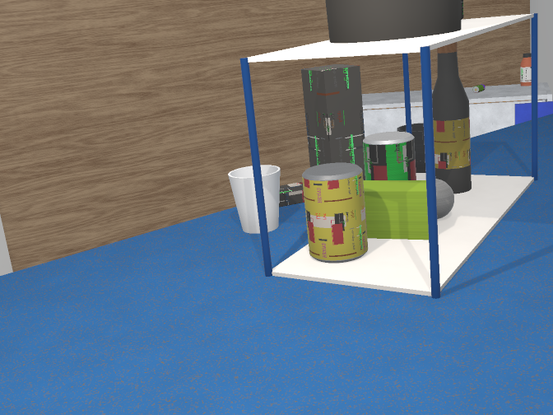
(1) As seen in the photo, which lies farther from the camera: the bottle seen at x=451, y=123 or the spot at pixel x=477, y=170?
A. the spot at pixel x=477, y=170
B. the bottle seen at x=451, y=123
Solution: A. the spot at pixel x=477, y=170
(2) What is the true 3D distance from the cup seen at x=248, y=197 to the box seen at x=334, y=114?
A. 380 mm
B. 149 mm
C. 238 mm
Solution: C. 238 mm
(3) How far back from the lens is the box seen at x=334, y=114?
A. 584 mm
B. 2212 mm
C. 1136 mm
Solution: C. 1136 mm
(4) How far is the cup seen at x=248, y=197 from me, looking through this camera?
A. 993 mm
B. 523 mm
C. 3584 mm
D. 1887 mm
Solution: A. 993 mm
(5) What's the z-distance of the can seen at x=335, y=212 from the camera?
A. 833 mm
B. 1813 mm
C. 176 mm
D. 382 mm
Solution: A. 833 mm
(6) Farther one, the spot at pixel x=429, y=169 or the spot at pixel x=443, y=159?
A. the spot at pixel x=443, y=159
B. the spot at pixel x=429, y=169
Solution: A. the spot at pixel x=443, y=159
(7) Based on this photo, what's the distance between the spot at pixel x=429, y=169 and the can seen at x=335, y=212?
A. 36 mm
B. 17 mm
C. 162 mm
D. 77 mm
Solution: C. 162 mm
